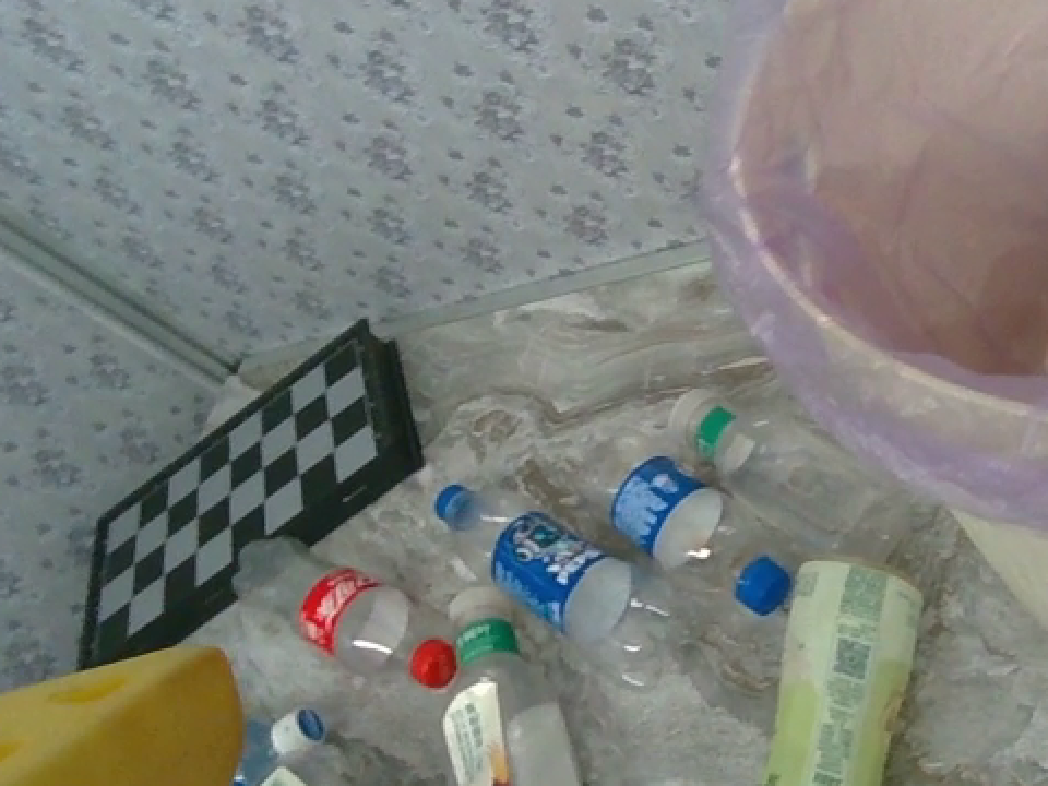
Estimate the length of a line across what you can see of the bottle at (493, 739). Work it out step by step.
True size ≈ 7.0 cm
Opposite edges: (448, 746), (567, 729)
Size in the image = √((567 − 448)² + (746 − 729)²) = 120 px
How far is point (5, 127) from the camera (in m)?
0.733
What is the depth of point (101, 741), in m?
0.072
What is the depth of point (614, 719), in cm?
51.6
